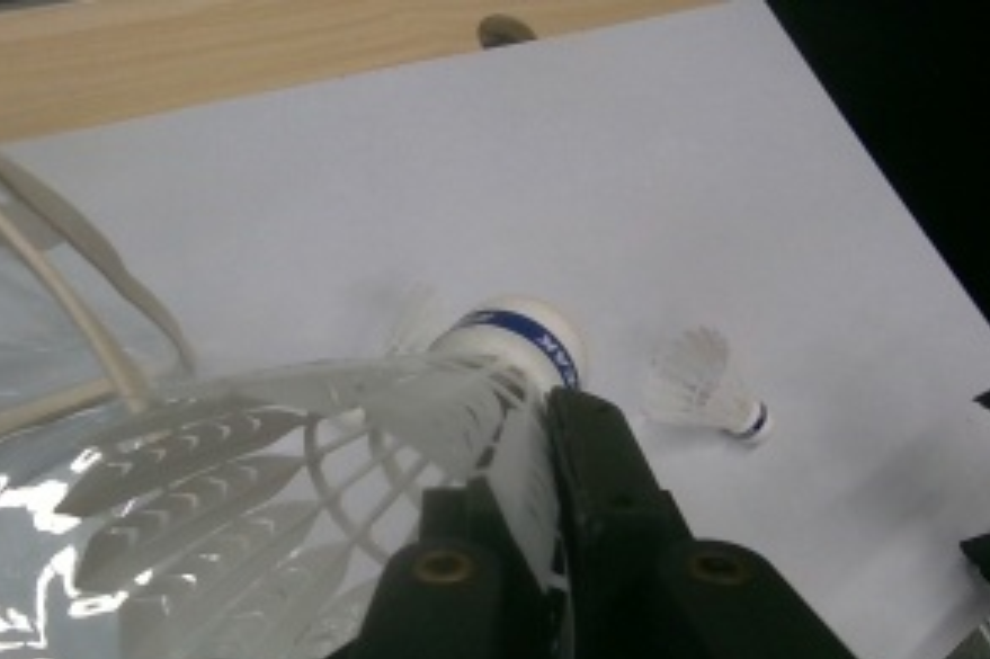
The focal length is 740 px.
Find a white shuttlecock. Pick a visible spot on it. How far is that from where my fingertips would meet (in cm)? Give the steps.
Where the fingertips would meet: at (529, 453), depth: about 11.4 cm
White shuttlecock: at (697, 393), depth: about 46.3 cm
Ahead = object depth - fingertip depth = 46.3 - 11.4 = 34.9 cm
Right of the fingertips: about 13.6 cm
Down from the fingertips: about -1.5 cm
Straight-line distance = sqrt(ahead^2 + right^2 + down^2) = sqrt(34.9^2 + 13.6^2 + (-1.5)^2) = 37.5 cm
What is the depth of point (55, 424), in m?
0.338
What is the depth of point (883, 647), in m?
0.454
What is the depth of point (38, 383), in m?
0.341
